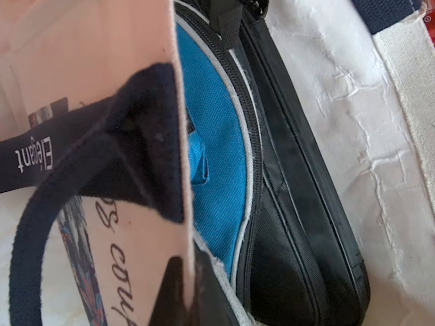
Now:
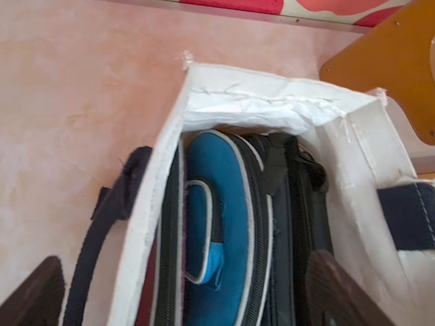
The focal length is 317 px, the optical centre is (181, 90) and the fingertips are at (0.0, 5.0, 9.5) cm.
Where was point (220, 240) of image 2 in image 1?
[193, 128]
